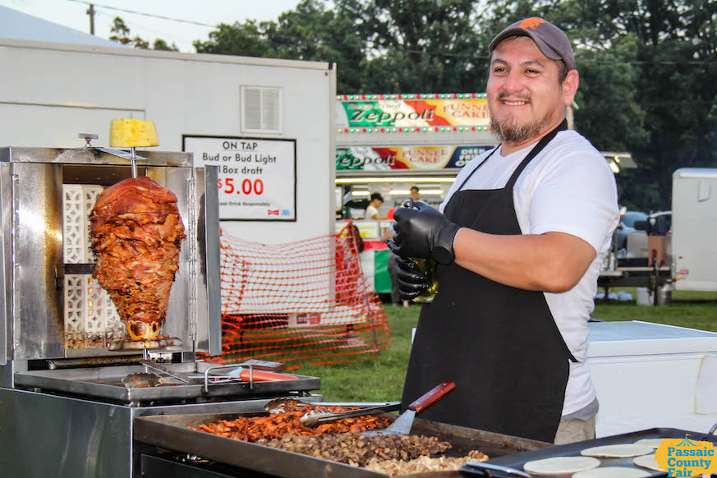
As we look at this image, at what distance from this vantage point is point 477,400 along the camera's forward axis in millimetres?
2498

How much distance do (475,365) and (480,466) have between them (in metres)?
0.89

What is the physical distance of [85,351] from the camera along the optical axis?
3256 millimetres

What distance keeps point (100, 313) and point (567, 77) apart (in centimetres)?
208

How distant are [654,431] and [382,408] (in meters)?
0.93

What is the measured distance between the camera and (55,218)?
329cm

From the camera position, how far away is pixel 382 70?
37.9 meters

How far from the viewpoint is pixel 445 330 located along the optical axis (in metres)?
2.63

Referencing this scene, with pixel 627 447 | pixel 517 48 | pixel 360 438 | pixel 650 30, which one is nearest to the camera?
pixel 627 447

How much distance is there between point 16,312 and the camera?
10.2 feet

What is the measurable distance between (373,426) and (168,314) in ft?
4.05

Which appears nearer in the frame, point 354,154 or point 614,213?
point 614,213

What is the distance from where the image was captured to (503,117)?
2705 mm

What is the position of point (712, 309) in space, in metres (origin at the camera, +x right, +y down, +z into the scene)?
(7.24, 1.44, 16.56)

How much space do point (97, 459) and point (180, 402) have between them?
31 centimetres

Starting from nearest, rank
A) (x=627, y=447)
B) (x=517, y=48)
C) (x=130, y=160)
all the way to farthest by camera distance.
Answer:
1. (x=627, y=447)
2. (x=517, y=48)
3. (x=130, y=160)

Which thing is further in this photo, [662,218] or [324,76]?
[662,218]

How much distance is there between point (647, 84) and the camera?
44.0 meters

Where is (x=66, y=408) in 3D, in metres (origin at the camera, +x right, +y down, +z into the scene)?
(-0.97, 0.57, 2.70)

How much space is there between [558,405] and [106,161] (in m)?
1.96

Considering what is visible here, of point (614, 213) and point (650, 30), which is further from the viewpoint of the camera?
point (650, 30)

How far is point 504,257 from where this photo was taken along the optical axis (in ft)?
7.42

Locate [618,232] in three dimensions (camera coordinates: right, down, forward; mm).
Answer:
(6666, -179, 20734)
